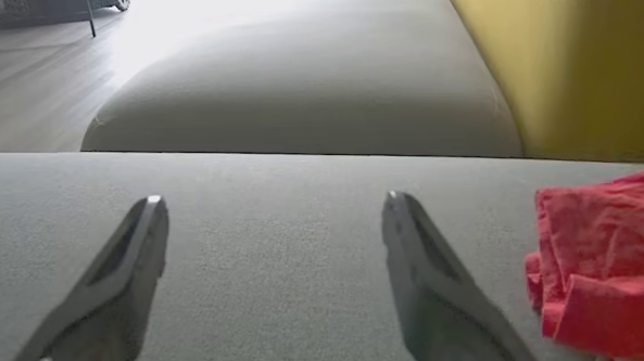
1. Which one is more distant from the lens: the spot at column 327, row 137 or the spot at column 571, row 214? Use a full sentence.
Of the spot at column 327, row 137 and the spot at column 571, row 214, the more distant from the viewpoint is the spot at column 327, row 137.
2. From where this photo was taken, how far away is the spot at column 181, row 259? Use a full sentence.
From the viewpoint of this photo, the spot at column 181, row 259 is 14 in away.
3. Given the spot at column 104, row 76 and the spot at column 482, row 9, return the one farther from the camera. Use a full sentence.
Checking the spot at column 104, row 76 against the spot at column 482, row 9, the farther from the camera turns out to be the spot at column 104, row 76.
4. Compute the depth of the spot at column 350, row 330 in camera coordinates. Use a full sentence.
Along the camera's viewing axis, the spot at column 350, row 330 is 12 in out.
5. From this vantage point, how far off is the spot at column 593, row 89? Use a full sentence.
The range from the camera to the spot at column 593, row 89 is 22 in.
